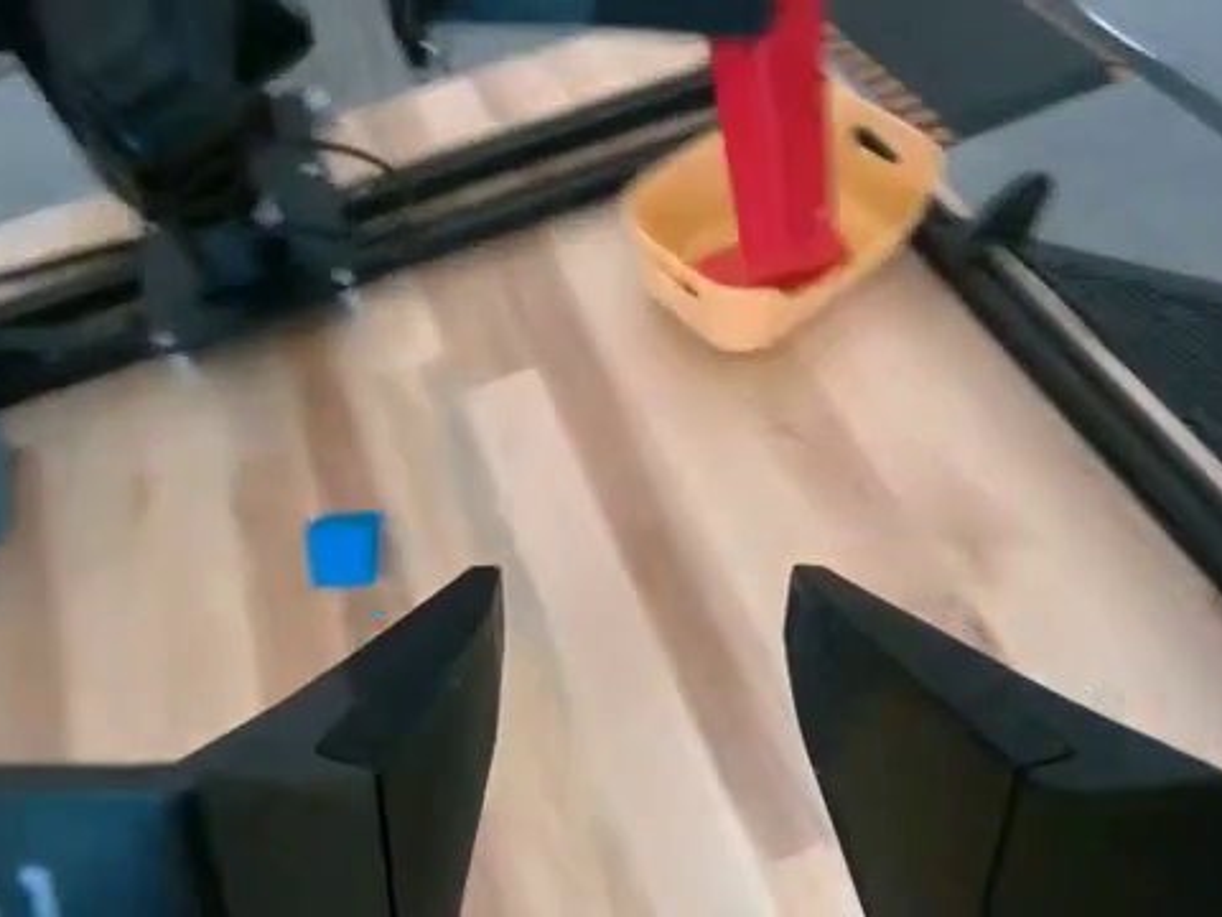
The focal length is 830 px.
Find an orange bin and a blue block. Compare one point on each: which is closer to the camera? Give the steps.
Orange bin: at (887, 154), depth ~ 45.3 cm
Blue block: at (342, 533), depth ~ 39.2 cm
Comparison: 39.2 < 45.3
Closer: blue block
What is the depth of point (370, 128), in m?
0.585
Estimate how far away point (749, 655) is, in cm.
35.5
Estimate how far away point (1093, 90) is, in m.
1.806
